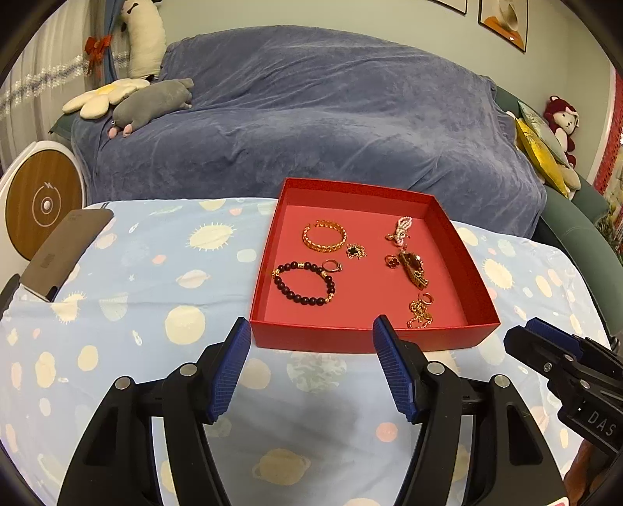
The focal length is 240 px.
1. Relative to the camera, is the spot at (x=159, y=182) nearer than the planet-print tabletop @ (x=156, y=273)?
no
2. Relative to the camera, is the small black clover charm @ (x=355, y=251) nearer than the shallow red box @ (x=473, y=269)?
no
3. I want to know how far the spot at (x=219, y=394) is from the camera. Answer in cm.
7.1 cm
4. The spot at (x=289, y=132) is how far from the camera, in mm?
700 mm
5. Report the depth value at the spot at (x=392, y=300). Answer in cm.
26.3 cm
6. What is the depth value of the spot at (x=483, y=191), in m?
0.746 m
